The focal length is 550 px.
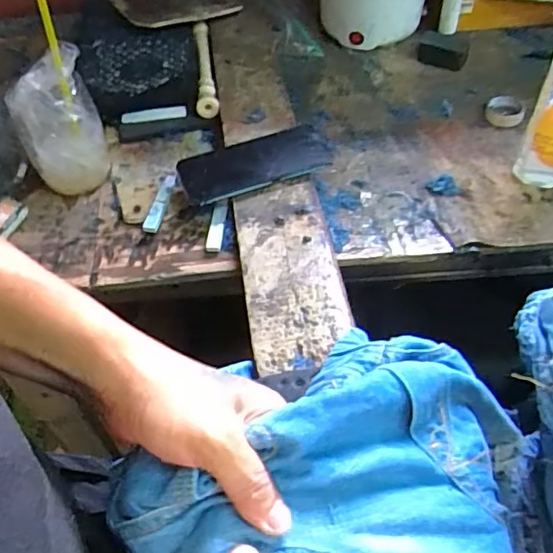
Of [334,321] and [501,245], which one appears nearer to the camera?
[334,321]

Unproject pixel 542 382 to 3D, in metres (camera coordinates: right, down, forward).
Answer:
(0.173, 0.069, 0.356)

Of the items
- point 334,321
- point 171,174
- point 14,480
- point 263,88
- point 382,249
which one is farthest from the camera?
point 263,88

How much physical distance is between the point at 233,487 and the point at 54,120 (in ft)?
1.55

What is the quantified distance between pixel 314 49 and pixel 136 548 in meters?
0.75

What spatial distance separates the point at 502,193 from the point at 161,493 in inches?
20.29

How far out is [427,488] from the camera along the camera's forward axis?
34.9 cm

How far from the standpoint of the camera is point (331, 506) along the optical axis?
12.24 inches

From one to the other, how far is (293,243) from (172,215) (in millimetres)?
154

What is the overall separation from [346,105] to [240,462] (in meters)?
0.59

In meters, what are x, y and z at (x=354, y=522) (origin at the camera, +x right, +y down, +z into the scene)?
(0.045, 0.141, 0.314)

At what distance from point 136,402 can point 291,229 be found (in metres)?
0.31

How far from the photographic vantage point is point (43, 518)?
0.23 meters

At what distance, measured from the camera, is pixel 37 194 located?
66.9 cm

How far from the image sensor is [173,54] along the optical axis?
78.4 cm

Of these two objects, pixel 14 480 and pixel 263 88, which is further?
pixel 263 88

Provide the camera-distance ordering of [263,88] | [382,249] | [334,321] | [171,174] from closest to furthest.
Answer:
[334,321]
[382,249]
[171,174]
[263,88]

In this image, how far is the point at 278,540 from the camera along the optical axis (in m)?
0.29

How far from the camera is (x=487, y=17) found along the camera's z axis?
845 mm

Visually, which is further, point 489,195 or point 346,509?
point 489,195

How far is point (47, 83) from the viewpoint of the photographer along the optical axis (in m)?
0.58

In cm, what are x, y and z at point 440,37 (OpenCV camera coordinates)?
(24.8, -36.0, 82.6)

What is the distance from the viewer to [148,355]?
311 millimetres
